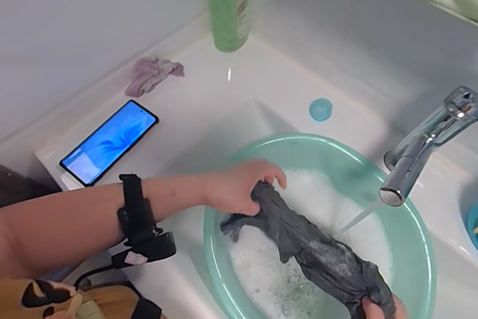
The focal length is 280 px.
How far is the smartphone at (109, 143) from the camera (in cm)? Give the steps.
Opposite edges: (73, 177), (144, 107)
True span parallel to the image plane ≈ 18.3 cm
Span in pixels = √((144 - 73)² + (177 - 107)²) = 100 px
Distance = focal length × true span / span in pixels = 280 × 18.3 / 100 = 51.2 cm
